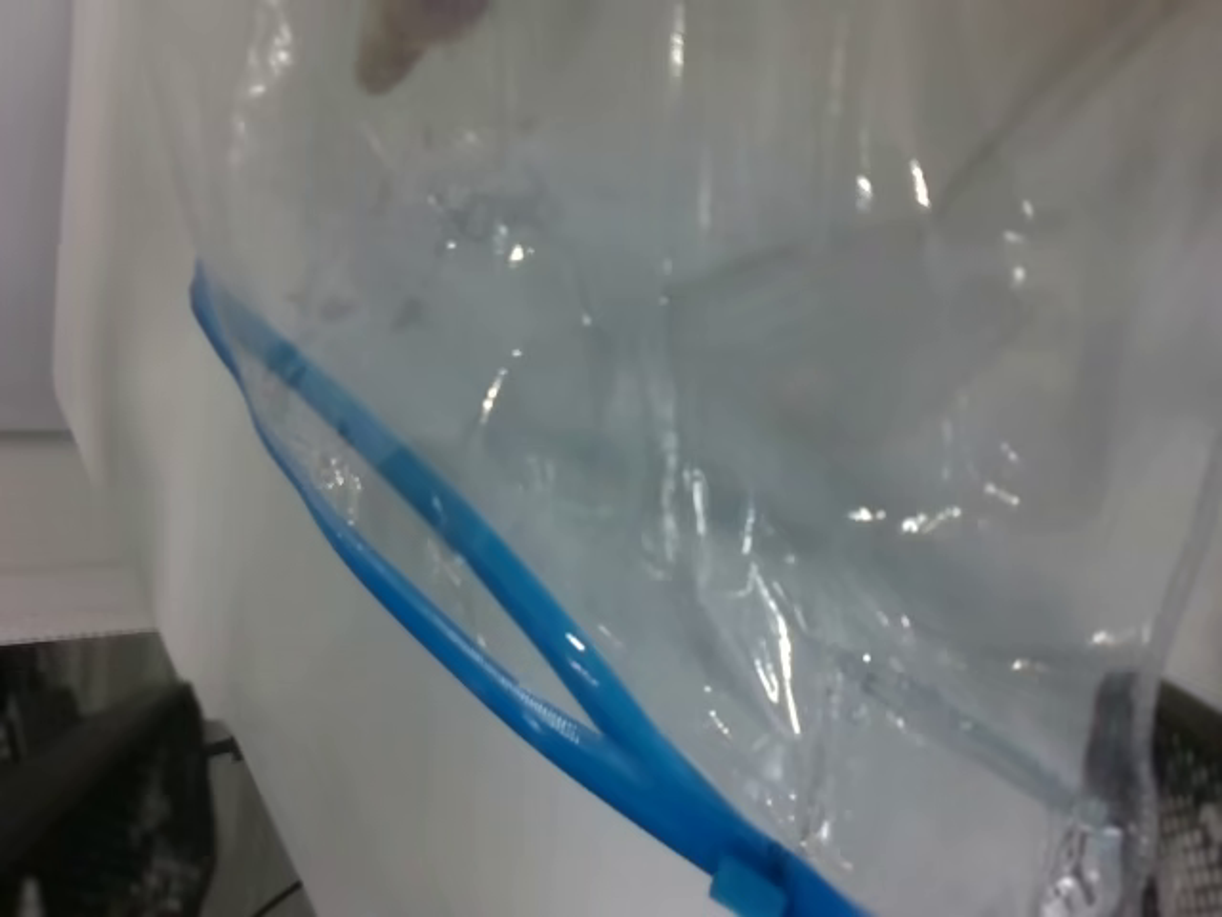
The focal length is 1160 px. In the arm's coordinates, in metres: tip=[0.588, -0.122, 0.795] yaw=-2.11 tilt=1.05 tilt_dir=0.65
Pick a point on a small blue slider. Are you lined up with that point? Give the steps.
Small blue slider: pixel (745, 889)
Going straight down, the gripper lands at: (1043, 668)
Offset right in the picture ≈ -0.013 m
Offset up in the picture ≈ -0.025 m
Picture right, in the arm's axes = (cos(yaw), sin(yaw)) = (cos(-2.11), sin(-2.11)) = (-0.513, -0.858)
Picture up, in the arm's axes = (-sin(yaw), cos(yaw)) = (0.858, -0.513)
Move = offset right × picture right + offset up × picture up = -0.013 × (-0.513, -0.858) + (-0.025) × (0.858, -0.513) = (-0.015, 0.024) m
Target = tip + move = (0.588, -0.122) + (-0.015, 0.024) = (0.573, -0.098) m
Length of the move = √((-0.015)² + 0.024²) = 0.028 m
Lined up (within 0.02 m)? 0.028 ≥ 0.02, so no
